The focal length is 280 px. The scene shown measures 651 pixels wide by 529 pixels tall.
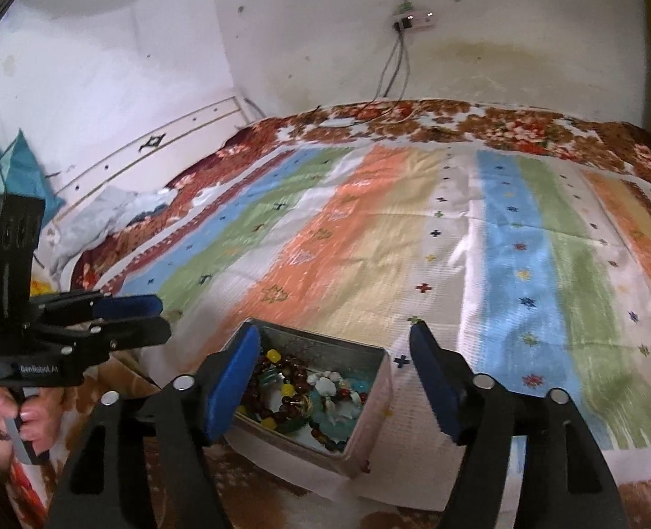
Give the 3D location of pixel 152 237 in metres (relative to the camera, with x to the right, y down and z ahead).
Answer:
(-0.451, -0.068, 0.618)

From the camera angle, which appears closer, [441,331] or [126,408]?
[126,408]

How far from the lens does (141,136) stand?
0.88m

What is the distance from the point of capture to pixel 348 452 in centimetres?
14.1

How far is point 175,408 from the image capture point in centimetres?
6.5

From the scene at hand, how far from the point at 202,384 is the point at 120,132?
1.22 metres

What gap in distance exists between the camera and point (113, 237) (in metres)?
0.65

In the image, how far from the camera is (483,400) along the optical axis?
63 mm

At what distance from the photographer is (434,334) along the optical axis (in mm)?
271

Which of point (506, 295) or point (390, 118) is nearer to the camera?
point (506, 295)

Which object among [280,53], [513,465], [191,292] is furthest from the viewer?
[280,53]

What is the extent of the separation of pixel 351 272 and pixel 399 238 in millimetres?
104

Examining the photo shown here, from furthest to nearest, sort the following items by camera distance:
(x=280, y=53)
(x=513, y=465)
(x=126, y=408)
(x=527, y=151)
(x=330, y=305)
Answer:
(x=280, y=53) > (x=527, y=151) > (x=330, y=305) > (x=513, y=465) > (x=126, y=408)

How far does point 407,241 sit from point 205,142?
3.709 feet

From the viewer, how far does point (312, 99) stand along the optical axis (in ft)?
3.89

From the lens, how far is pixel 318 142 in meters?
0.95

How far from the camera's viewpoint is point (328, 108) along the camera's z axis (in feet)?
3.80

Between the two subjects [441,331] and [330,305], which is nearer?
[441,331]

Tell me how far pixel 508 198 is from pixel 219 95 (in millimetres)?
1406

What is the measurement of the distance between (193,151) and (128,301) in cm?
114.8

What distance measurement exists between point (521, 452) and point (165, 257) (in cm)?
64.9

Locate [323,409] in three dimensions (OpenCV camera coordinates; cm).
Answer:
(-0.3, 12.8, 22.2)

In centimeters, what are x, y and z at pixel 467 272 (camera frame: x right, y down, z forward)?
(18.9, 1.2, 33.6)
